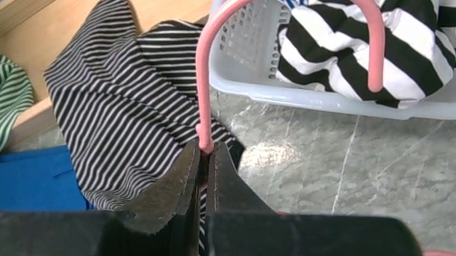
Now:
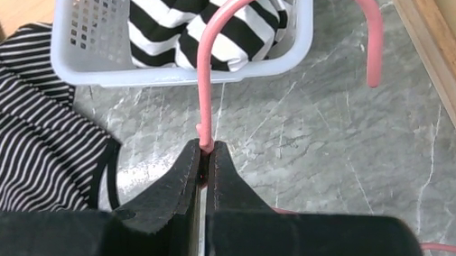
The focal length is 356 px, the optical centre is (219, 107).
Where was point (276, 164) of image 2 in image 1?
[410, 205]
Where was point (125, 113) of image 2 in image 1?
[250, 121]
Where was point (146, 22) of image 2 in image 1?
[305, 40]
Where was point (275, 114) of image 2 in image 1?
[415, 152]
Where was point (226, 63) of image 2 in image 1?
[398, 101]
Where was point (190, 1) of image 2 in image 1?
[359, 26]
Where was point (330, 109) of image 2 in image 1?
out of view
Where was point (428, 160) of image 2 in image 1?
out of view
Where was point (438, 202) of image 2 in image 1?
out of view
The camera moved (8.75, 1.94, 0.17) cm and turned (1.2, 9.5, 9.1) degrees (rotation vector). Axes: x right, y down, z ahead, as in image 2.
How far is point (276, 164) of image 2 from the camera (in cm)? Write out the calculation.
Same point in image 1: (410, 205)
Lens distortion: small
Corrected for the turn = (410, 205) rotated by (-1.2, -9.5, -9.1) degrees = (353, 181)
Shift in x = 353 − 276 = 77 px
Pixels from centre = 353 − 219 = 134 px
Depth = (focal length × move right − pixels from centre × move ahead) / shift = (356 × 8.75 − 134 × 0.17) / 77 = (3115 − 22.78) / 77 = 3092.22 / 77 = 40.2 cm
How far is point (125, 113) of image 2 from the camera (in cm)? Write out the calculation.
Same point in image 1: (250, 121)
Lens distortion: small
Corrected for the turn = (250, 121) rotated by (-1.2, -9.5, -9.1) degrees = (194, 128)
Shift in x = 194 − 125 = 69 px
Pixels from centre = 194 − 219 = -25 px
Depth = (focal length × move right − pixels from centre × move ahead) / shift = (356 × 8.75 − (-25) × 0.17) / 69 = (3115 − (-4.25)) / 69 = 3119.25 / 69 = 45.2 cm
